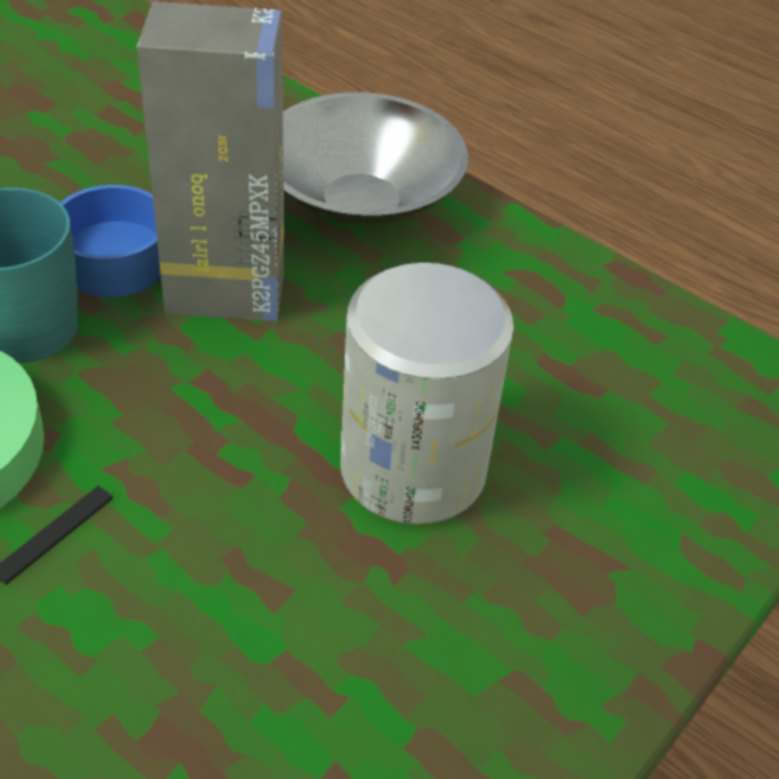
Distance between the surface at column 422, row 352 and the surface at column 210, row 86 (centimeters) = 17.2
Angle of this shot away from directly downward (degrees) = 44
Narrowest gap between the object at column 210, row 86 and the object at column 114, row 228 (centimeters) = 0.3
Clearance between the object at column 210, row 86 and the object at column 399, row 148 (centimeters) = 2.4
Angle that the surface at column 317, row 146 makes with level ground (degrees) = 42
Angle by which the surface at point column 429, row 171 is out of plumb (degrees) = 47
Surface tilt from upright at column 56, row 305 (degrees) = 4
